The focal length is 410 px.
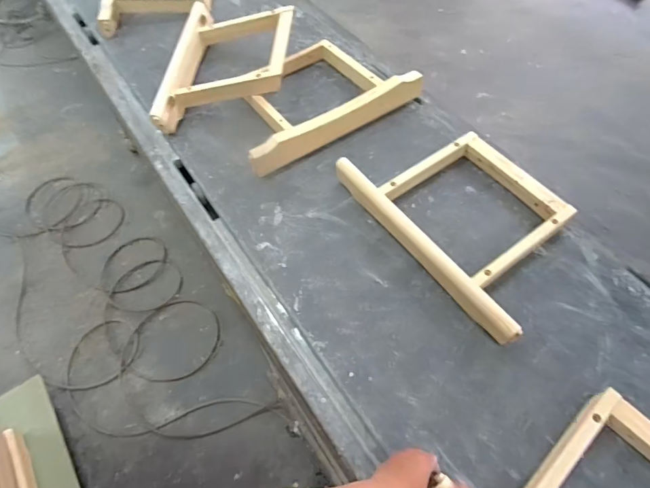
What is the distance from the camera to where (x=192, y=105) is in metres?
1.068

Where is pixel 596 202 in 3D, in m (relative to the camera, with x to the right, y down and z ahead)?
(1.303, -0.200, 1.962)

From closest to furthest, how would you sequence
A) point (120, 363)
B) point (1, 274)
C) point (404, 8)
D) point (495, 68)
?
point (120, 363)
point (1, 274)
point (495, 68)
point (404, 8)

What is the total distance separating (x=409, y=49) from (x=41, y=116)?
1917mm

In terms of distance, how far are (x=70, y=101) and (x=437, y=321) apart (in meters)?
2.160

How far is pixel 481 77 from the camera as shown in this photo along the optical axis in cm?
218.0

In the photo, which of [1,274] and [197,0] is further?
[1,274]

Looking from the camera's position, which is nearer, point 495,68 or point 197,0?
point 197,0

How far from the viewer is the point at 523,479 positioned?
0.625 meters

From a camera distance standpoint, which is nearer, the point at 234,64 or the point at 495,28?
the point at 234,64

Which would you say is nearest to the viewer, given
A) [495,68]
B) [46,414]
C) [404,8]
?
[46,414]

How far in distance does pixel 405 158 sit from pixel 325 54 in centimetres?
41.1

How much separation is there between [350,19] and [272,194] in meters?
1.918

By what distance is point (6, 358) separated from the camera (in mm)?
1512

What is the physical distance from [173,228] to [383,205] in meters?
1.144

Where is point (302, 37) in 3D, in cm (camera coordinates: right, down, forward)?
(-6.6, -60.3, 119.7)

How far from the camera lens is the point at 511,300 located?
778 millimetres

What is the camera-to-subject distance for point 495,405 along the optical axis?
26.80 inches

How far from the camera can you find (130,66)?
1194 mm

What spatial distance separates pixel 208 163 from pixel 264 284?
0.358 metres

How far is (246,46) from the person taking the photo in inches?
44.88

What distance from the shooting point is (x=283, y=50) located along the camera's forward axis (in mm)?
1017

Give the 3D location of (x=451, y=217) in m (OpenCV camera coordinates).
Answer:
(0.272, -0.056, 0.879)
